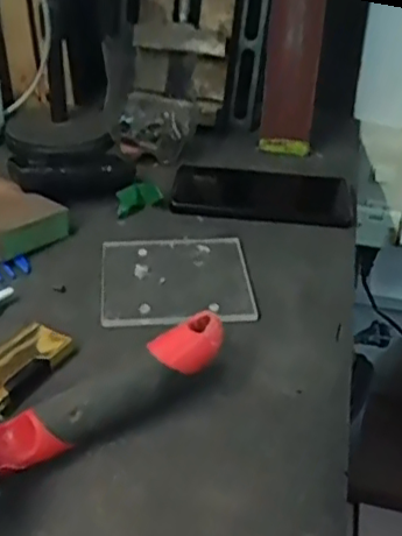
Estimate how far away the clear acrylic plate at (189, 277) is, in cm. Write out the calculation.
Opposite edges: (100, 285), (250, 279)
True span ≈ 11.5 cm
Apparent span = sqrt((250 - 100)^2 + (285 - 279)^2) = 150 px
Focal length ≈ 690 px
Depth = focal length * true span / apparent span = 690 * 11.5 / 150 = 52.9 cm
